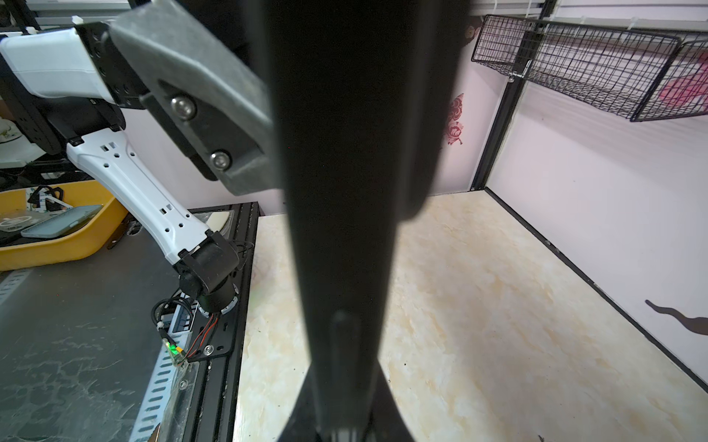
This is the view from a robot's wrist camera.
> Which is the more faraway one, pixel (475,373) or pixel (496,123)?
Pixel (496,123)
> How far does pixel (625,157) sit from pixel (412,275)?
468 mm
> Which would the camera see as farther away: pixel (620,276) or pixel (469,412)?
Pixel (620,276)
> need distance pixel (475,373) to pixel (469,412)
57 mm
> the depth at pixel (625,157)?
486 mm
> For this image, is pixel (412,275) less than 1200 mm away from the camera? Return a boolean.
True
> what is distance of pixel (582,110) to the camera
551 mm
